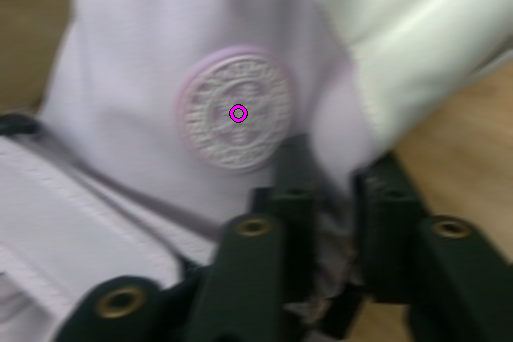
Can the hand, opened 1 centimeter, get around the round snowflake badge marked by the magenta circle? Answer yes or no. no
